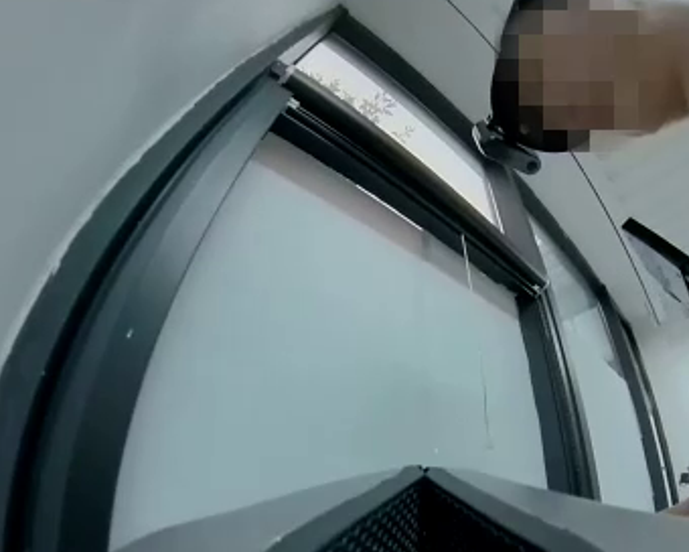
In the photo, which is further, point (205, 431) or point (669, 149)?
point (669, 149)

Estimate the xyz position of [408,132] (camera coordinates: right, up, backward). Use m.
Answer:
(0.205, 0.507, -1.032)

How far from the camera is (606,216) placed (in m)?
1.44

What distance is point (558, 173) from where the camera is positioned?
4.420 ft

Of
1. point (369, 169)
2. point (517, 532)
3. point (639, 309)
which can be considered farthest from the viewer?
point (639, 309)

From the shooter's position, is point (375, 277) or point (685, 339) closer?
point (375, 277)

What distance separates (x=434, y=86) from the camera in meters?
1.21

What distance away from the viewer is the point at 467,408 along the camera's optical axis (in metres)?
0.49

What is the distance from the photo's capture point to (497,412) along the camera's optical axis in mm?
536

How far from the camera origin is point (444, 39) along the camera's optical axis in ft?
3.46

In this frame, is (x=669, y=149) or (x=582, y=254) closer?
(x=669, y=149)

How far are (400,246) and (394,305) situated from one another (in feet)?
0.48

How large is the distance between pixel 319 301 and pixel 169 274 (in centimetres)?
21.8

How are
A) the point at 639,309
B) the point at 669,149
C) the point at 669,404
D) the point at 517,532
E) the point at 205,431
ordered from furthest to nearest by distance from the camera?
1. the point at 639,309
2. the point at 669,404
3. the point at 669,149
4. the point at 205,431
5. the point at 517,532

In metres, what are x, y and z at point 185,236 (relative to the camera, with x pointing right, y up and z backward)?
(-0.145, 0.038, -0.279)

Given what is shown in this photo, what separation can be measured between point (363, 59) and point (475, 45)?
1.467 ft

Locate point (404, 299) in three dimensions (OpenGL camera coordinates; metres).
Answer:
(0.106, -0.041, -0.543)

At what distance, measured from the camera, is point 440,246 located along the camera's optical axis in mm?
706

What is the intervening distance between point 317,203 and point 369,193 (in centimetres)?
14.6

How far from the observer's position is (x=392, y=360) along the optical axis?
456 millimetres

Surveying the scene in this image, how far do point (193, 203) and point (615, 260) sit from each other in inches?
96.81

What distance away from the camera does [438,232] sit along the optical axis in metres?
0.68

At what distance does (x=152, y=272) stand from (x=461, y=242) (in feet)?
2.03
